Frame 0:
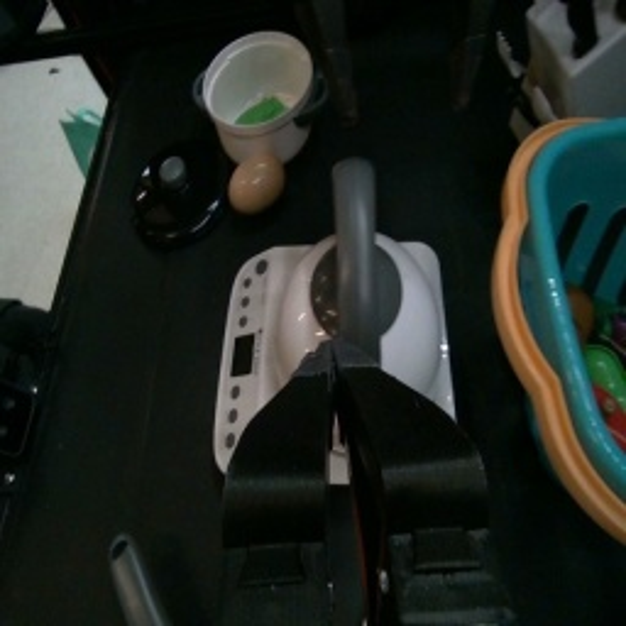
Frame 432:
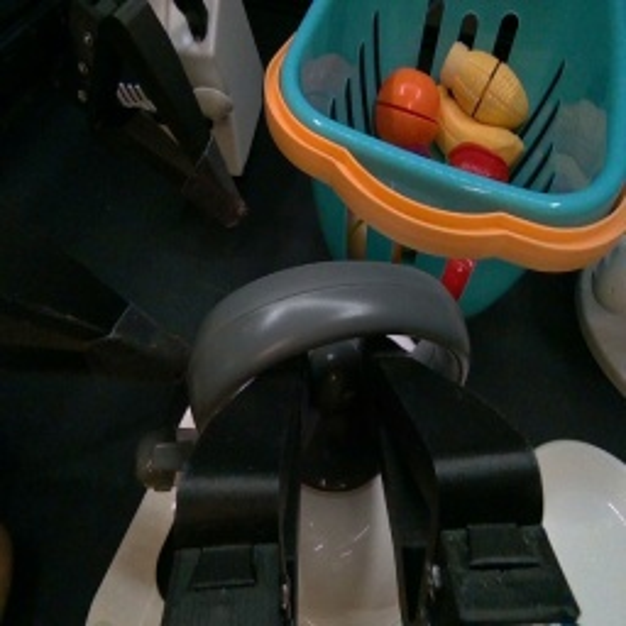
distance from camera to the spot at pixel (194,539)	3 inches
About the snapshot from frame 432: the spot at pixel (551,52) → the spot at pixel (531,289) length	6 inches
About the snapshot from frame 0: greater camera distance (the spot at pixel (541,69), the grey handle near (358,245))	The spot at pixel (541,69)
